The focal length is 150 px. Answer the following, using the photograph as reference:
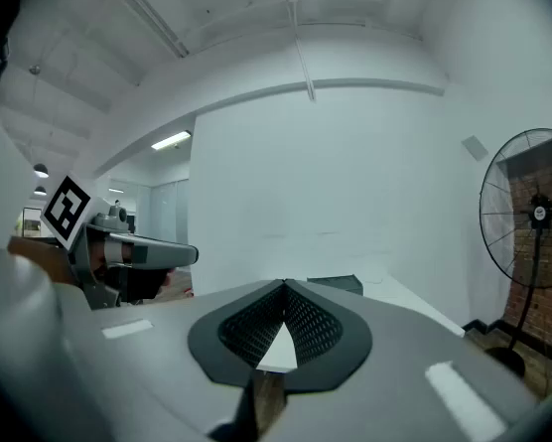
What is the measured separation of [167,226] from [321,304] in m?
4.285

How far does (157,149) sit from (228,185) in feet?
11.581

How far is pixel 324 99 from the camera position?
2.768 ft

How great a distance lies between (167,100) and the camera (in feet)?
3.844

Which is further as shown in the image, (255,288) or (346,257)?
(346,257)

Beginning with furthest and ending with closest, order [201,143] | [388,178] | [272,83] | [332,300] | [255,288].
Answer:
1. [201,143]
2. [272,83]
3. [388,178]
4. [255,288]
5. [332,300]

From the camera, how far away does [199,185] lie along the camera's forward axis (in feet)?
3.482

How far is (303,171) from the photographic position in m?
0.881

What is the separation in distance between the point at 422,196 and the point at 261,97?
1.355 m

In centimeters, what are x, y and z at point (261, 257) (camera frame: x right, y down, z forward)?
(-9.2, 23.2, 93.9)

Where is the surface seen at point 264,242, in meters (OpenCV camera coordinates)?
(-0.072, 0.137, 0.935)

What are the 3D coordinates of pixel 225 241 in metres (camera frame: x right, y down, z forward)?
(-0.340, 0.143, 0.999)

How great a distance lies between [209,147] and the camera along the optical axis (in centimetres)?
104.7

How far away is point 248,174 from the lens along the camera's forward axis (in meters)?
0.965

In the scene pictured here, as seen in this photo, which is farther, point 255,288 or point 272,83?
point 272,83

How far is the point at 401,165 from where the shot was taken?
28.82 inches

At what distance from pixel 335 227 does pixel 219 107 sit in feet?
4.313

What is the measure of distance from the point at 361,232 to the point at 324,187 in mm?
354

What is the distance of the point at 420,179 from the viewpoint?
70.1 cm

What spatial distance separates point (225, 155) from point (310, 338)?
1148 millimetres

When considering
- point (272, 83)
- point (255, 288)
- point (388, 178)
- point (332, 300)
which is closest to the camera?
point (332, 300)

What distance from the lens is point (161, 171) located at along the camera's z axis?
3028mm

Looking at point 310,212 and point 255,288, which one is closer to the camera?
point 255,288
